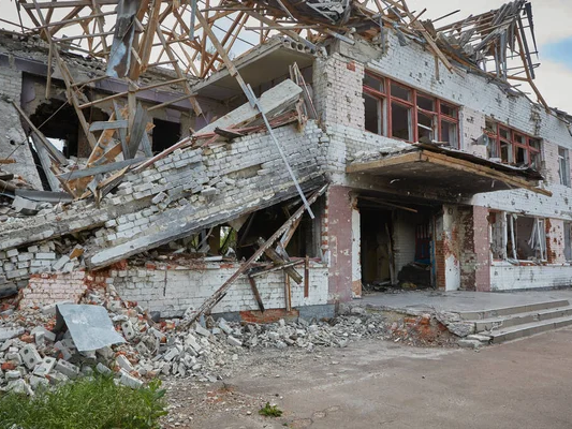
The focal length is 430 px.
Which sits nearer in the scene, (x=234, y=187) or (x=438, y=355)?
(x=438, y=355)

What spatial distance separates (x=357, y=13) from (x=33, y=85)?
8.08 meters

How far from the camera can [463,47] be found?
40.4ft

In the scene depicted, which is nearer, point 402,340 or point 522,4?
point 402,340

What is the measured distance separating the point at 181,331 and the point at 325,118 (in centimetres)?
526

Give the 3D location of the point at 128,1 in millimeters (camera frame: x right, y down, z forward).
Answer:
(-2588, -3499, 7203)

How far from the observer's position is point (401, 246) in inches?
502

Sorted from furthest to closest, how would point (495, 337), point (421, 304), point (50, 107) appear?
point (50, 107) > point (421, 304) > point (495, 337)

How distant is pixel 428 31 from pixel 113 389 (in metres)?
10.4

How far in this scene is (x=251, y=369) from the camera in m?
5.52

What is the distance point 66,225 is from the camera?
6212 mm

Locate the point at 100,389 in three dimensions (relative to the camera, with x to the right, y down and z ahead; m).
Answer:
(-1.62, 1.54, 3.84)

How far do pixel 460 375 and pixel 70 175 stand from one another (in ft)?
20.8

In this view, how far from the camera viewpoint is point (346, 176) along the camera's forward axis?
9.27 metres

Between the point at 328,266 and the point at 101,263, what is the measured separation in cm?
438

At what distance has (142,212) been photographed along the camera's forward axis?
6.87 m

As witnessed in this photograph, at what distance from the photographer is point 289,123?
8759mm

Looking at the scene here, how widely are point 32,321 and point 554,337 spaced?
823 cm

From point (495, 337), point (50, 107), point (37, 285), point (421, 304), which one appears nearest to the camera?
point (37, 285)

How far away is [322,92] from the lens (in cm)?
925

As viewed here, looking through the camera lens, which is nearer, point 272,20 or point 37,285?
point 37,285

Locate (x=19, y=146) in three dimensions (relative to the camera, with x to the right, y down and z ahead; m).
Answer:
(-5.25, -1.35, 8.72)

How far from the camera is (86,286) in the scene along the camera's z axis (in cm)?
593
